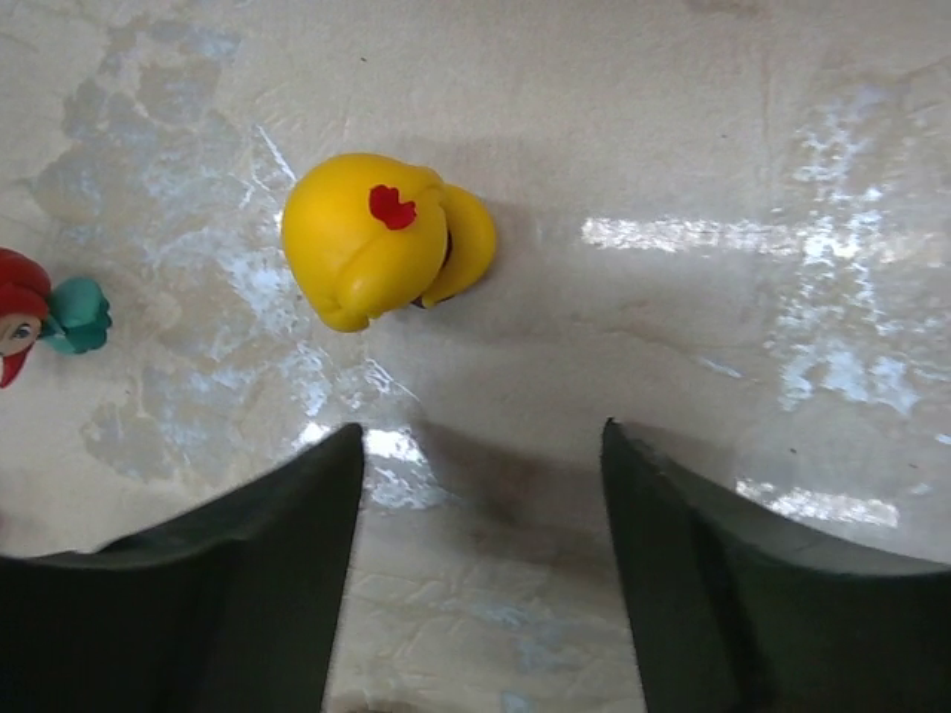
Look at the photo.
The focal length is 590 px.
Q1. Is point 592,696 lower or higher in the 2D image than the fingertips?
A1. Lower

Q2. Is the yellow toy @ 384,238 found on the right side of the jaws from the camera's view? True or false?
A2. False

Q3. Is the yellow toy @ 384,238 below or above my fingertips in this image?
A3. Above

